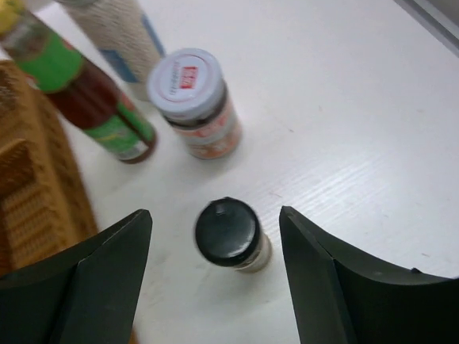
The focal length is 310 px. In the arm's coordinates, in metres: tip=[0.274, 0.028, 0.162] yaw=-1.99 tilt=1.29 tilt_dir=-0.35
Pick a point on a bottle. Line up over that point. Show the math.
Bottle: at (78, 88)
Where the gripper would land: (232, 232)
Gap right in the picture: about -0.111 m
Gap up in the picture: about 0.111 m
Picture right, in the arm's axes = (cos(yaw), sin(yaw)) = (cos(-1.99), sin(-1.99)) = (-0.407, -0.913)
Picture up, in the arm's axes = (-sin(yaw), cos(yaw)) = (0.913, -0.407)
Move = gap right * picture right + gap up * picture up = -0.111 * (-0.407, -0.913) + 0.111 * (0.913, -0.407) = (0.147, 0.056) m
New position = tip + move = (0.274, 0.028) + (0.147, 0.056) = (0.421, 0.084) m
Length of the move = sqrt(0.147^2 + 0.056^2) = 0.157 m
Already lined up (within 0.02 m)? 0.157 >= 0.02, so no
